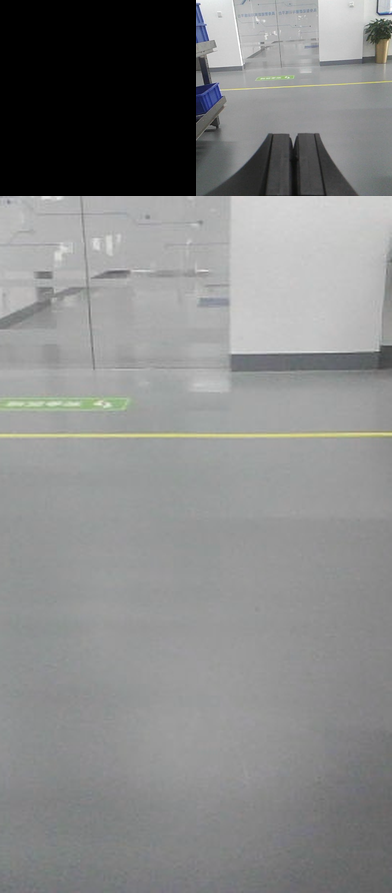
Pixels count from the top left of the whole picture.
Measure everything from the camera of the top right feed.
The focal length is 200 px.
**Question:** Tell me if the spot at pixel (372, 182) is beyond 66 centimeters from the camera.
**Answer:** Yes

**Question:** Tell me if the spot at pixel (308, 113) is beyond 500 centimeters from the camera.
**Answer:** No

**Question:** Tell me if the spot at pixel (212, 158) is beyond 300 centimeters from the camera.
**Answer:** No

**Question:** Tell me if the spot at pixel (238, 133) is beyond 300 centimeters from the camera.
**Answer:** No

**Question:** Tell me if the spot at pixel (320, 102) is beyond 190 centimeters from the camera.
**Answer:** Yes

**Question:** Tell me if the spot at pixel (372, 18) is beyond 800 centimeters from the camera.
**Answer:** No

